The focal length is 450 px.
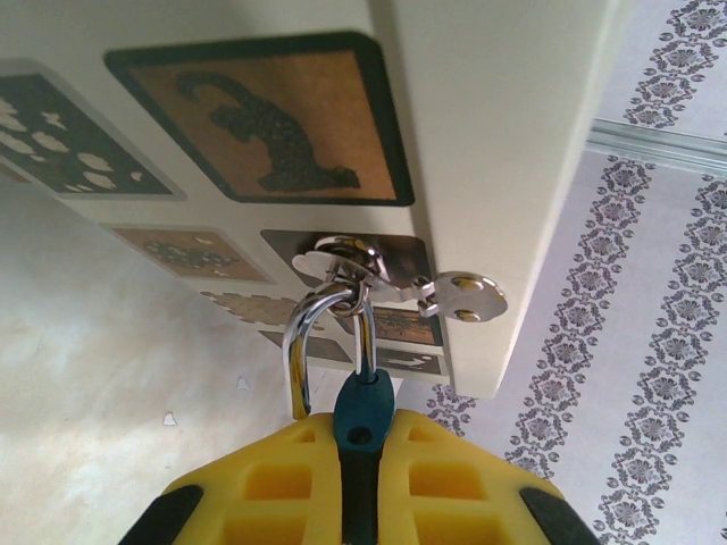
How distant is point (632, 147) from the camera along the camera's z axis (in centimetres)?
70.9

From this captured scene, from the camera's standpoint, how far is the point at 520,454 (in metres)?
0.649

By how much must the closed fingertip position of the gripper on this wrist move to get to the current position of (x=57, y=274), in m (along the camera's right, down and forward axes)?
(-0.090, -0.035, 0.039)

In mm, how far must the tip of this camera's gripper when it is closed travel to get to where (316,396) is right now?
273

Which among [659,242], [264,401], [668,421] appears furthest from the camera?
[659,242]

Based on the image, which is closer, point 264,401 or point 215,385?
point 215,385

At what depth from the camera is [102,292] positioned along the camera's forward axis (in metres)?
0.149

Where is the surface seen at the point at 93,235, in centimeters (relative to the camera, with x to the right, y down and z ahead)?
(-8.2, -1.3, 13.9)

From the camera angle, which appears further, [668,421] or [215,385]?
[668,421]

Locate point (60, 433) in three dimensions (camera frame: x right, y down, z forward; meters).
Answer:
(-0.101, 0.054, 0.151)

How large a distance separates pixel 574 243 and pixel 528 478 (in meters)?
0.723

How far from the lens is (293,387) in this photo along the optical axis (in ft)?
0.304

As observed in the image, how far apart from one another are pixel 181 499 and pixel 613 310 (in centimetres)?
73.3

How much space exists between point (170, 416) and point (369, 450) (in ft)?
0.515

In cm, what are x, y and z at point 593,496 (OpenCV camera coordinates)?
(32.8, 30.5, 61.1)

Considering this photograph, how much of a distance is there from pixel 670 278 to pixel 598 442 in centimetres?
26.5

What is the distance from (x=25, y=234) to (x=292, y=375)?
0.088m

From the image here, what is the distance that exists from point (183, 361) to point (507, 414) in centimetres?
58.4

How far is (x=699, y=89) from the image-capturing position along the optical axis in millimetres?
592

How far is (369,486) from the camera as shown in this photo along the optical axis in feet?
0.244

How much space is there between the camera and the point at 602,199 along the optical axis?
28.10 inches

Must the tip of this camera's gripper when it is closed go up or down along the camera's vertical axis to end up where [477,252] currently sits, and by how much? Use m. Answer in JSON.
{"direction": "up", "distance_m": 0.038}

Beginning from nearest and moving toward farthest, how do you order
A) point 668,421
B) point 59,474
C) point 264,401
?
point 59,474
point 264,401
point 668,421

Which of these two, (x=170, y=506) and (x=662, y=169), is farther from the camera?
(x=662, y=169)

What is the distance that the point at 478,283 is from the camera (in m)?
0.071

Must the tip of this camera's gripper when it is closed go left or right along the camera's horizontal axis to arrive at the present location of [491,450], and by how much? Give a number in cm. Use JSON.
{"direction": "right", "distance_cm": 20.0}

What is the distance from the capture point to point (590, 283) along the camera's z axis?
68.6cm
